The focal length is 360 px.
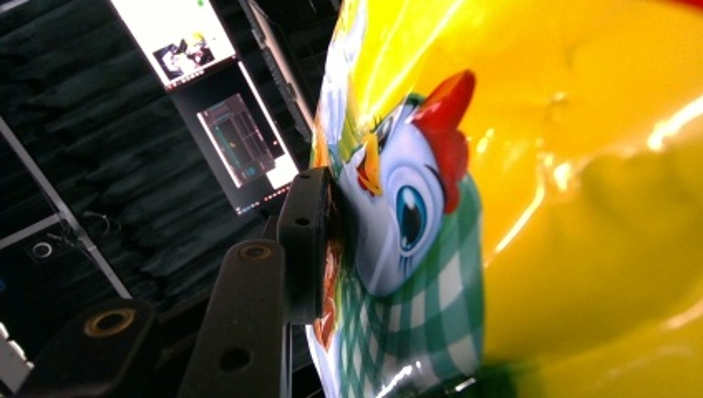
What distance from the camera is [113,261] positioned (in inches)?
88.87

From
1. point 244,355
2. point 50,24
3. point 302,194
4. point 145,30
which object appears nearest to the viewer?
point 244,355

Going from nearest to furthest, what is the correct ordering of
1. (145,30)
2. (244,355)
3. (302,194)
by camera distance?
1. (244,355)
2. (302,194)
3. (145,30)

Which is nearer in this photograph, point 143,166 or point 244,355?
point 244,355

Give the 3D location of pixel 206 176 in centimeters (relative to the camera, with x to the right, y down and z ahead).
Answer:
(-93.4, -14.6, 232.1)

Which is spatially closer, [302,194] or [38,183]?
[302,194]

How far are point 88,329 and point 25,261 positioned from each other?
276.9 cm

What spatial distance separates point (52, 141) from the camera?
207.3 cm

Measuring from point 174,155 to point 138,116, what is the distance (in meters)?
0.30

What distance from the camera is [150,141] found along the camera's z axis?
87.02 inches

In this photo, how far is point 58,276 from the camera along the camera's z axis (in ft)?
7.04

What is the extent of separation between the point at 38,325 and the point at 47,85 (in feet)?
4.71

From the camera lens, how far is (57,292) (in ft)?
7.08

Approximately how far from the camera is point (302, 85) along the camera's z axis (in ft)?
4.06

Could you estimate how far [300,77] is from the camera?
1.20 metres

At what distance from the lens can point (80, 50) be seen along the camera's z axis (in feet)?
6.72

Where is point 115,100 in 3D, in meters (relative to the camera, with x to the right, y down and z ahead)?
(-1.397, -0.586, 2.115)

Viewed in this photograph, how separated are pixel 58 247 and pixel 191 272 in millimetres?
751

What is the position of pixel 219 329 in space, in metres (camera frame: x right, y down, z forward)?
(-0.023, 0.022, 0.062)

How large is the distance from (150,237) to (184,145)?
64.2 centimetres

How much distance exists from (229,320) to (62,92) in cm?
265.1

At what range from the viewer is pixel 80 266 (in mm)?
2164
